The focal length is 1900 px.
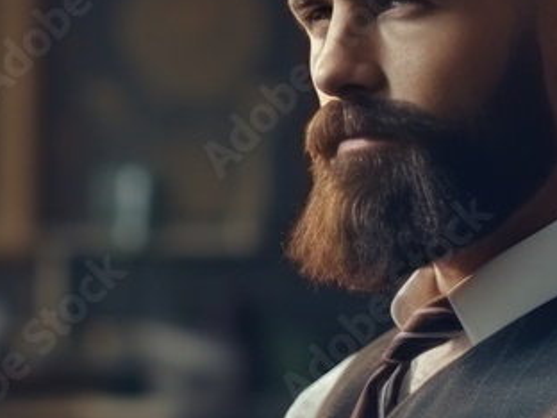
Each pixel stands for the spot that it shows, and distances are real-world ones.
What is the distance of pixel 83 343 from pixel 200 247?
0.48 metres

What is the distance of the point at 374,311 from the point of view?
567 cm

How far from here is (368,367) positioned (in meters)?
1.63

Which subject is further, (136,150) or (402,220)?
(136,150)

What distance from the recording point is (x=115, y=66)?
20.1 ft

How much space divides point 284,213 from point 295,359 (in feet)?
1.56

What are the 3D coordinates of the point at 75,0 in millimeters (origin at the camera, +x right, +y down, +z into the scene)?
(-650, -667, 6101)

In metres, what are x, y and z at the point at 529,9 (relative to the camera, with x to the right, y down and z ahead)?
(0.19, -0.15, 1.47)

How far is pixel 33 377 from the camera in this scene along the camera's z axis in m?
5.65

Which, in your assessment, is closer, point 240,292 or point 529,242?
point 529,242

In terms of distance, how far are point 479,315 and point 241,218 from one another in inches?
181

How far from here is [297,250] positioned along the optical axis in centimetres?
159

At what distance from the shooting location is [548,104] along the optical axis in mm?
1476

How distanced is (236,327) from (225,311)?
0.07 meters

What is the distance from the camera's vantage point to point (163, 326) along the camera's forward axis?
599 centimetres

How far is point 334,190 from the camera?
4.93ft

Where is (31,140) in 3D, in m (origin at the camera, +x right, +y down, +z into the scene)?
(-0.79, -0.22, 6.05)

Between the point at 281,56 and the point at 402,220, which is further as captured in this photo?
the point at 281,56

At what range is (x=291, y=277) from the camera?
608cm

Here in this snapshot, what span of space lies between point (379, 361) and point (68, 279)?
450cm

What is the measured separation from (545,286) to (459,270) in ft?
0.28
